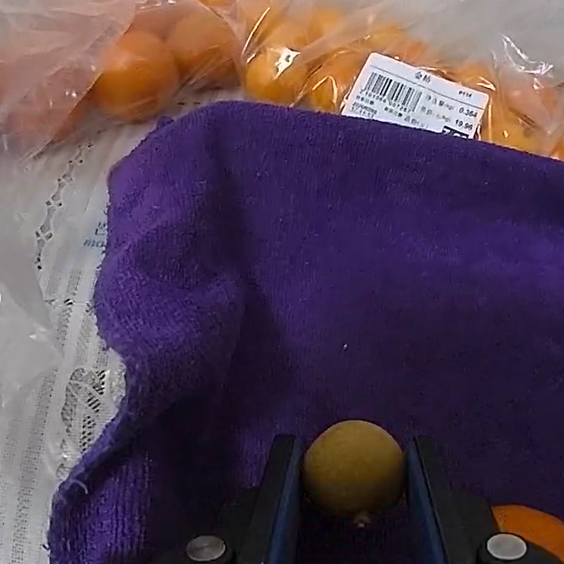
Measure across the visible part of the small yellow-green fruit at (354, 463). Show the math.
Actual size ≈ 2.3 cm
Edge pixels: (354, 420), (354, 517)
Apparent size = 517 - 420 = 97 px
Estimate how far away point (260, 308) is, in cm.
15.4
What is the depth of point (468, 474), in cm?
14.1
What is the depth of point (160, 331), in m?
0.098
